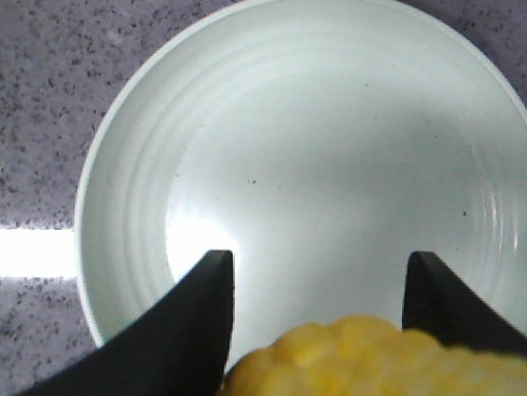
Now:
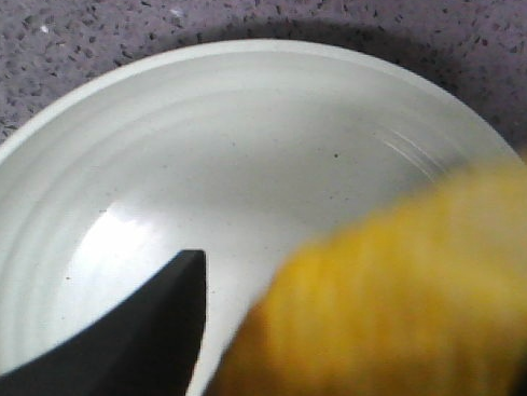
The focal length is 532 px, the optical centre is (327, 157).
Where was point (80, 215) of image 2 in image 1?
[182, 146]
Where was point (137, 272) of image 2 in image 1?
[220, 192]
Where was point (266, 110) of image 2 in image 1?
[313, 69]
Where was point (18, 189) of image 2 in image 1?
[145, 121]
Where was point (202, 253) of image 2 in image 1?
on the gripper
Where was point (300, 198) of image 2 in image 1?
[338, 137]
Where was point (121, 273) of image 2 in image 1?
[208, 192]
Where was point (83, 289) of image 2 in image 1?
[182, 204]
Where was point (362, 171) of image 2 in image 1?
[384, 115]
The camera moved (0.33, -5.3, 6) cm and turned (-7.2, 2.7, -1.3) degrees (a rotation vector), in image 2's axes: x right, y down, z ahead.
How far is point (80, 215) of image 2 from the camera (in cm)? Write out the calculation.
Same point in image 1: (182, 146)
Lens distortion: small
Corrected for the turn = (182, 146) rotated by (7.2, -2.7, 1.3) degrees = (154, 74)
Disparity in y = 74 - 215 = -141 px
Pixels from centre = 74 - 157 = -83 px
Depth = (focal length * move down - pixels from centre * move ahead) / disparity = (532 * (-5.3) - (-83) * 6) / (-141) = (-2819.6 - (-498)) / (-141) = -2321.6 / (-141) = 16.5 cm
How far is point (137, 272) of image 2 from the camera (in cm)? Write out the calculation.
Same point in image 1: (220, 192)
Lens distortion: small
Corrected for the turn = (220, 192) rotated by (7.2, -2.7, 1.3) degrees = (194, 122)
Disparity in y = 122 - 272 = -150 px
Pixels from centre = 122 - 157 = -35 px
Depth = (focal length * move down - pixels from centre * move ahead) / disparity = (532 * (-5.3) - (-35) * 6) / (-150) = (-2819.6 - (-210)) / (-150) = -2609.6 / (-150) = 17.4 cm
